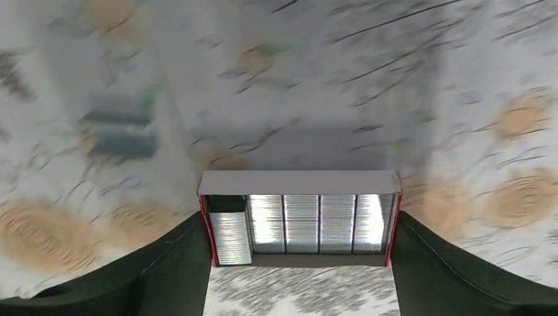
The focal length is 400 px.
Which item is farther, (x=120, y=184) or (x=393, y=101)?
(x=120, y=184)

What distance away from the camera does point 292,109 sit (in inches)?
5.05

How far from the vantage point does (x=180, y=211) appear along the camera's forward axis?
0.500ft

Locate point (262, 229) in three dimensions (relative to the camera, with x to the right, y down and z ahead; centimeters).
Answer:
(-0.6, 2.6, 14.3)

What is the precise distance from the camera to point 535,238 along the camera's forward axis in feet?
0.512

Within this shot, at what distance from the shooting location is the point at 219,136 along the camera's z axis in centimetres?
13.5

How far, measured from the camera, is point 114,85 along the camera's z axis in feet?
0.413

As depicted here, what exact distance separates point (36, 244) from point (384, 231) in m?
0.137

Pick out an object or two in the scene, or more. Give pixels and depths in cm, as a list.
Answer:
- small red-and-white cardboard box (300, 184): 13.3 cm

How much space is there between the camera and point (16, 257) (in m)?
0.167

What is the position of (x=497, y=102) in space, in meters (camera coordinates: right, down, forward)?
(0.072, -0.018, 0.124)

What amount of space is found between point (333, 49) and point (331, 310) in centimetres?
12.3

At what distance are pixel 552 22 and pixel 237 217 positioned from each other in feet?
0.379

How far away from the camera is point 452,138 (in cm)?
13.2

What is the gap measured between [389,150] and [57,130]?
0.112 metres

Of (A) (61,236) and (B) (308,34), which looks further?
(A) (61,236)

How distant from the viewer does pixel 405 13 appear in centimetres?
11.1
